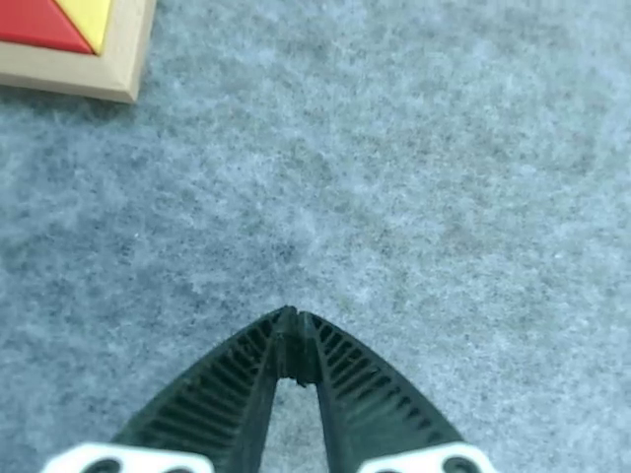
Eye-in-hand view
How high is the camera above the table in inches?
roughly 5.3 inches
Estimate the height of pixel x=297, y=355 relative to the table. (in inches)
roughly 0.8 inches
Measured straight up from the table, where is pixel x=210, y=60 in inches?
roughly 0.0 inches
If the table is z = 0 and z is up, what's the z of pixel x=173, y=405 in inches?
roughly 1.7 inches
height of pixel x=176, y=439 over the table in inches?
roughly 2.0 inches
